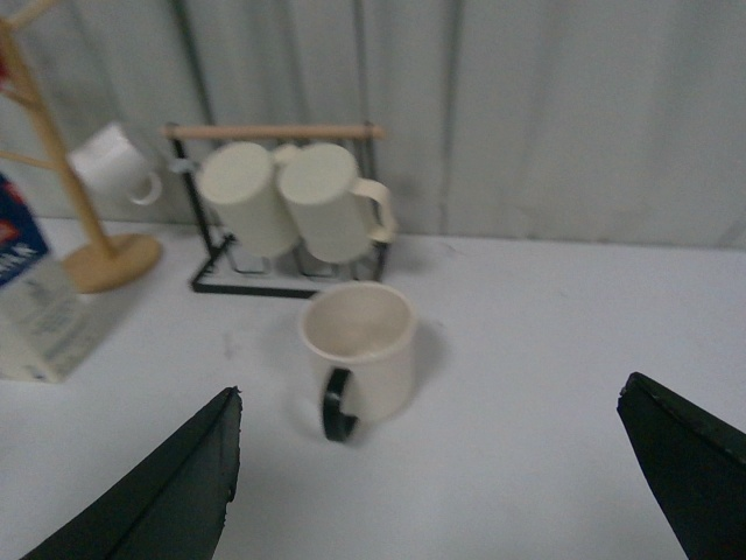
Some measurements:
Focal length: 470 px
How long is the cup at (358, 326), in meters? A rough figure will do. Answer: Best guess, 0.12 meters.
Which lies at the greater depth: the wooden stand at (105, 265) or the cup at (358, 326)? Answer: The wooden stand, by depth.
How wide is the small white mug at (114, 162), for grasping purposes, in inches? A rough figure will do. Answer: I'd put it at 3 inches.
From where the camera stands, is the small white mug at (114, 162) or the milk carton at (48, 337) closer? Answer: The milk carton is closer.
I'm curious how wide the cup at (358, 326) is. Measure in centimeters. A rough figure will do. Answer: Approximately 8 centimeters.
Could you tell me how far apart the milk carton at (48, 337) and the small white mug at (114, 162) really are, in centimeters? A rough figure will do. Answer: It comes to 21 centimeters.
